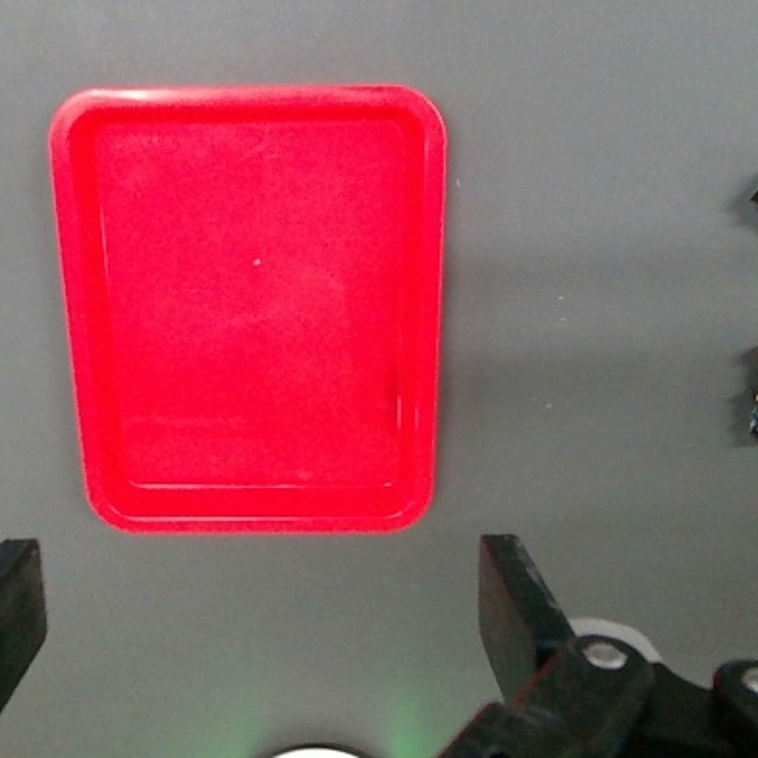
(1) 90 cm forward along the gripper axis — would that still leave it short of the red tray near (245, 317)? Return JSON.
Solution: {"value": false}
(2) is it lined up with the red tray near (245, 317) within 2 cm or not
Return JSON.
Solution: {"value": false}
